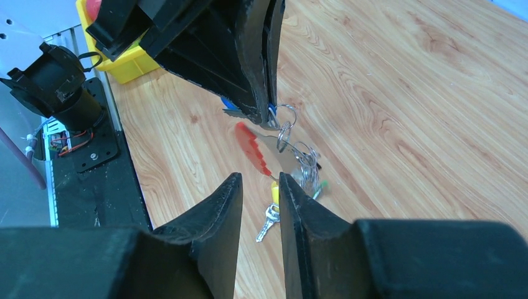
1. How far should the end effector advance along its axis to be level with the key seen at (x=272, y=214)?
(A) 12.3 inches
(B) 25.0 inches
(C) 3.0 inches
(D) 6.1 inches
C
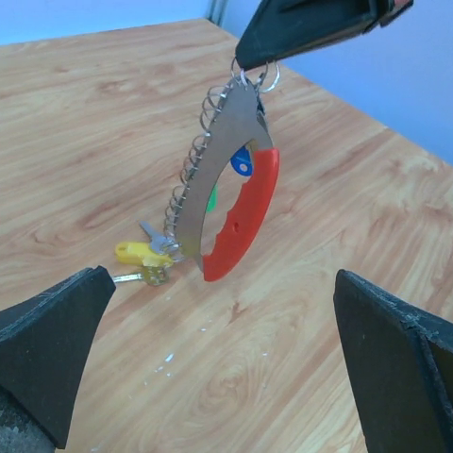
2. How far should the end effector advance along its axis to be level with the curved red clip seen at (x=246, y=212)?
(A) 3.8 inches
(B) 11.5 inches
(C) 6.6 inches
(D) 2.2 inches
A
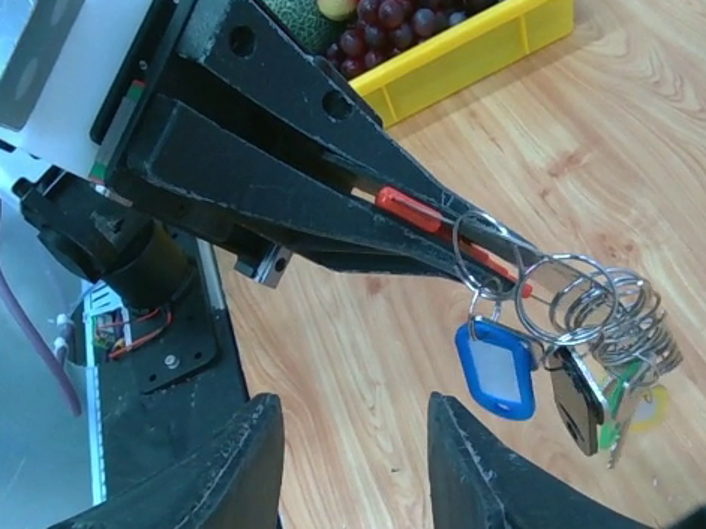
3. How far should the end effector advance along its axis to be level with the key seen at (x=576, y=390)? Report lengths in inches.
0.6 inches
